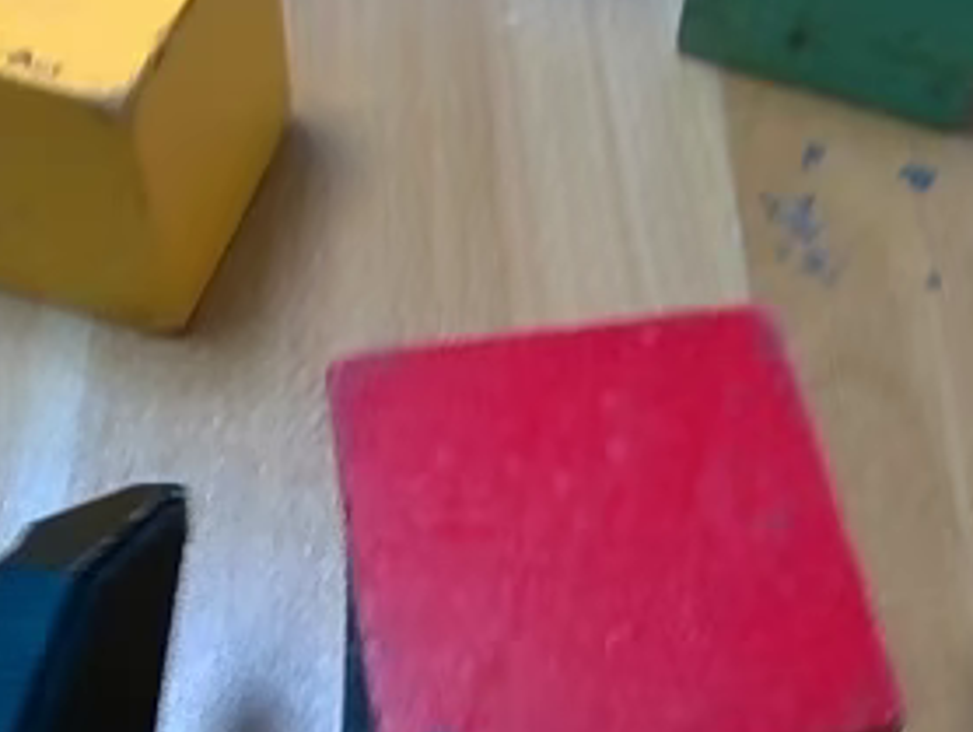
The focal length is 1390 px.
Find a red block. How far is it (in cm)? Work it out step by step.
Pixel: (600, 562)
Opposite edges: (363, 639), (858, 560)
Size in the image = √((858 − 363)² + (639 − 560)²) = 501 px
Actual size ≈ 4.2 cm
Depth = focal length × actual size / size in the image = 1390 × 4.2 / 501 = 11.7 cm
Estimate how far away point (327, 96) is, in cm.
19.3
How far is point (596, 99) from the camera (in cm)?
19.3
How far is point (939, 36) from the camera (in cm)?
18.2
